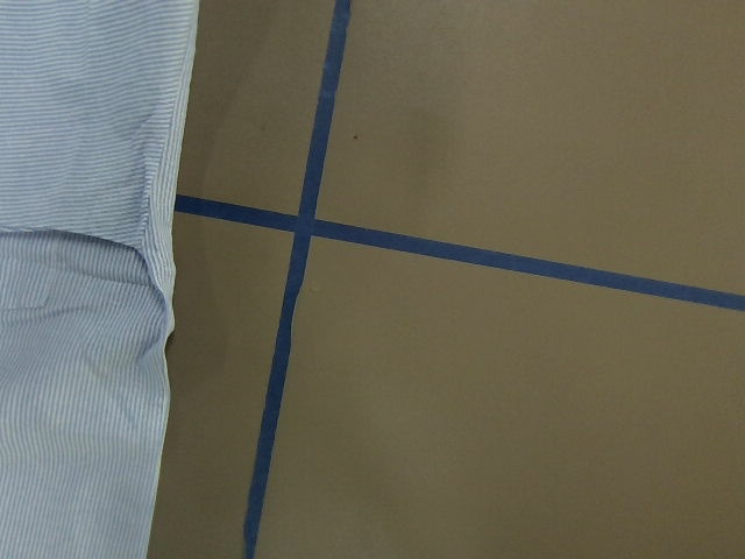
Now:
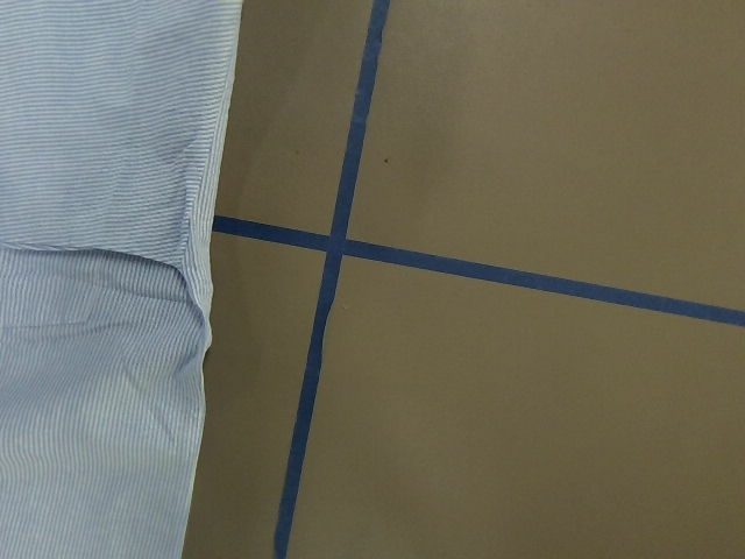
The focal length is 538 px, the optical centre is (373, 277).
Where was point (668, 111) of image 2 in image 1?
[648, 86]
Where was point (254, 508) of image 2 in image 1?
[222, 497]
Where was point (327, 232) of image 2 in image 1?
[295, 212]
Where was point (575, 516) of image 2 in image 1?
[552, 502]
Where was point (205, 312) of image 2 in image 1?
[167, 295]
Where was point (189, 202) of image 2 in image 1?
[148, 180]
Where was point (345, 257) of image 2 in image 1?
[314, 238]
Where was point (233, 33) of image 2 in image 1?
[192, 2]
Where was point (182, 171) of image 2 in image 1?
[140, 148]
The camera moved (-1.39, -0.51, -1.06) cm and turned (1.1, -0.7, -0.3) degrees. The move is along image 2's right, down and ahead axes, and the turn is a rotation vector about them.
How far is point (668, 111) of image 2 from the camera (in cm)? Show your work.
Same point in image 1: (648, 86)
Lens distortion: small
Without the rotation = (648, 86) rotated by (-1.1, 0.7, 0.3) degrees = (655, 98)
Parallax in x = 655 − 668 = -13 px
Pixels from centre = 655 − 373 = 282 px
Depth = (focal length × move right − pixels from centre × move ahead) / parallax = (538 × (-1.39) − 282 × (-1.06)) / (-13) = (-747.82 − (-298.92)) / (-13) = -448.9 / (-13) = 34.5 cm
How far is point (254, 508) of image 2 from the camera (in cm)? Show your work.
Same point in image 1: (222, 497)
Lens distortion: small
Without the rotation = (222, 497) rotated by (-1.1, 0.7, 0.3) degrees = (227, 508)
Parallax in x = 227 − 254 = -27 px
Pixels from centre = 227 − 373 = -146 px
Depth = (focal length × move right − pixels from centre × move ahead) / parallax = (538 × (-1.39) − (-146) × (-1.06)) / (-27) = (-747.82 − 154.76) / (-27) = -902.58 / (-27) = 33.4 cm
